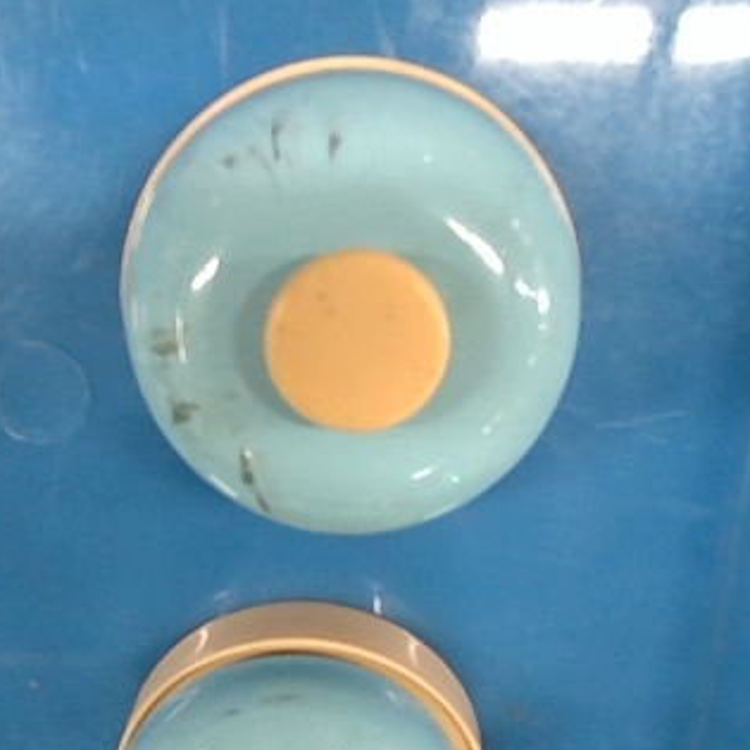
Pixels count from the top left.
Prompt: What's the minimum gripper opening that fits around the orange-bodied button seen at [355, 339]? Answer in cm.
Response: 2.0

